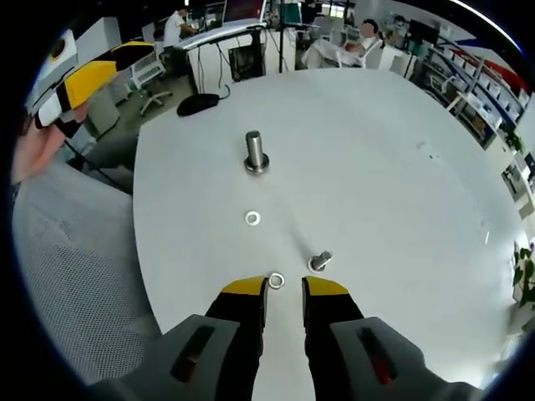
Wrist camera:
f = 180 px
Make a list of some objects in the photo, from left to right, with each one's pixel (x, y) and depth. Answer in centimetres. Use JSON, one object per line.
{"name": "black computer mouse", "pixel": [195, 104], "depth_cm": 34.5}
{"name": "silver metal bolt", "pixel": [257, 162], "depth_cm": 24.1}
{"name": "silver metal bolt", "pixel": [316, 264], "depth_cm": 17.6}

